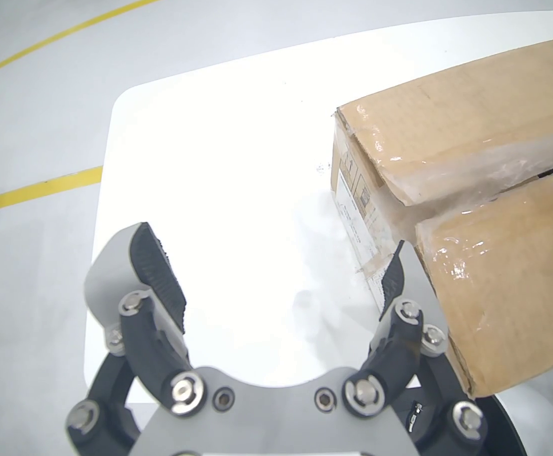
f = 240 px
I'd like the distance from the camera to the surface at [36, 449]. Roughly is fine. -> 88 cm
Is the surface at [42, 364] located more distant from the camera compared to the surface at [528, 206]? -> yes
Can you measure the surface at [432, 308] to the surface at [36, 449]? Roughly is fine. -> 165 cm
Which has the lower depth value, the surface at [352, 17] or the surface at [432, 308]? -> the surface at [432, 308]
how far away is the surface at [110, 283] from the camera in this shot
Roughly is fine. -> 8 cm
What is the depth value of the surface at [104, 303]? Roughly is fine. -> 8 cm
